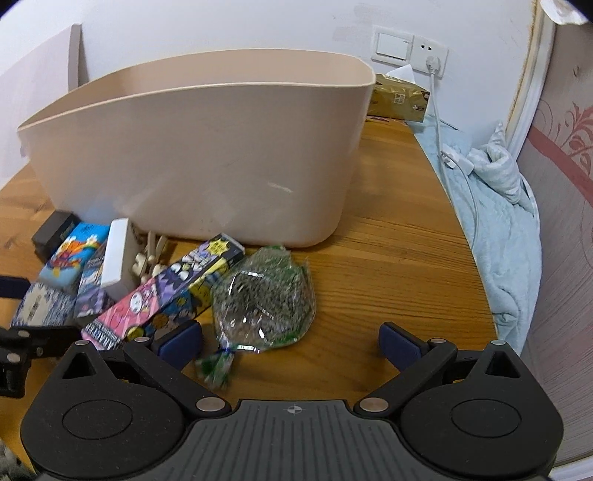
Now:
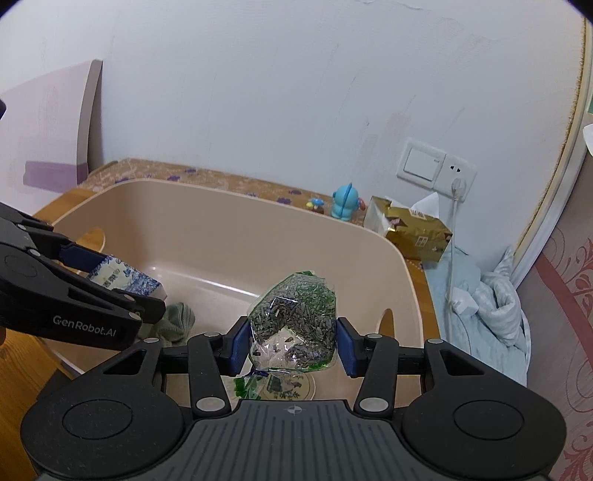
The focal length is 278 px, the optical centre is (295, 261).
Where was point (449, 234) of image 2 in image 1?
[426, 92]
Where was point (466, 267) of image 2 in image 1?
[456, 135]
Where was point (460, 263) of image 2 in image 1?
[449, 133]
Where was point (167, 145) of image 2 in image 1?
hidden
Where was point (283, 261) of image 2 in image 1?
hidden
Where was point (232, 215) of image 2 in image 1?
[212, 67]
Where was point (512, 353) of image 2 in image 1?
[518, 211]
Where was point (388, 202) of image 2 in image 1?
hidden
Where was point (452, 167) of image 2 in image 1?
[423, 46]
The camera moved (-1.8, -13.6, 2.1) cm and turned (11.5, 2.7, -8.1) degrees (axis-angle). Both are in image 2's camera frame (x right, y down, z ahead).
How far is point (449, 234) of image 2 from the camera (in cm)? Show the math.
Same point in image 1: (426, 92)
Lens distortion: too large to triangulate
Depth ≈ 42.6 cm
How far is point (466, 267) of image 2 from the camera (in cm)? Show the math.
Same point in image 1: (456, 135)
Lens distortion: too large to triangulate
Depth ≈ 52.5 cm
